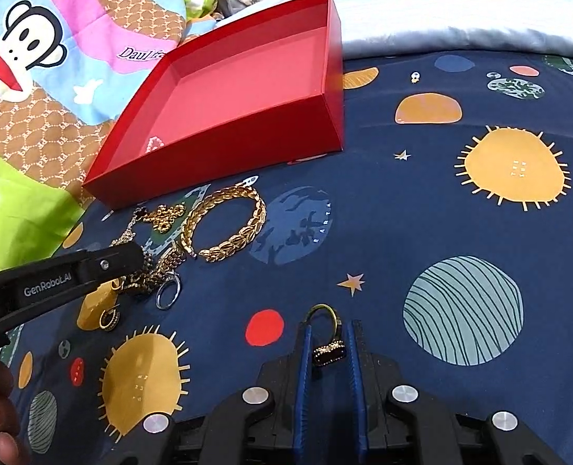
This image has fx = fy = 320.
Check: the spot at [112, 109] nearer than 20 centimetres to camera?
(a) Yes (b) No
b
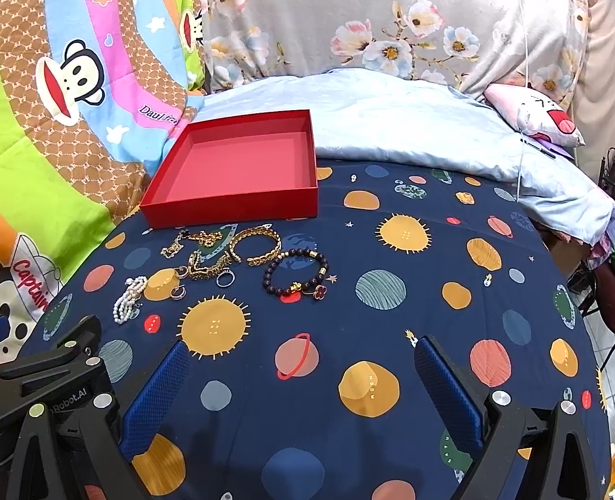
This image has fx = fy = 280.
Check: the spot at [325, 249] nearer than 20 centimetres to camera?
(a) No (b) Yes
a
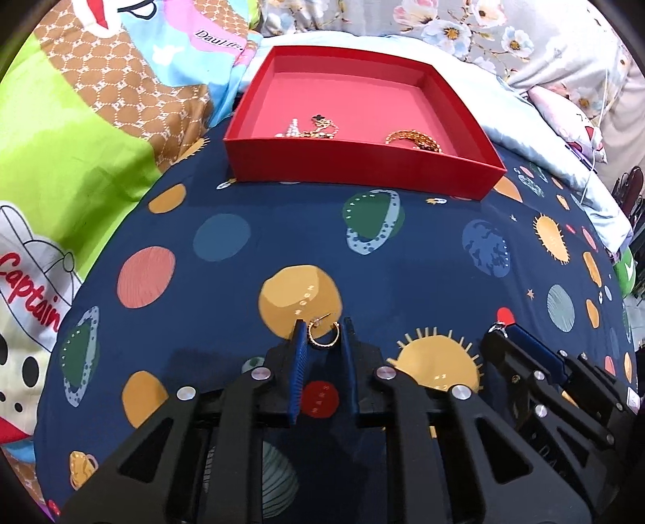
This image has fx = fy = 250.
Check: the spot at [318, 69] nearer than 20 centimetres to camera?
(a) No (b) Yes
a
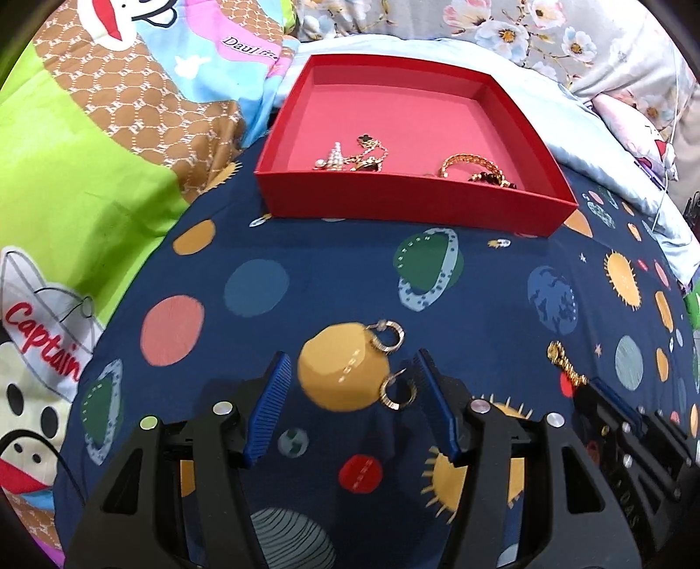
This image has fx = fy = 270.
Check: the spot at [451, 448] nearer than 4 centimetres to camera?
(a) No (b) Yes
a
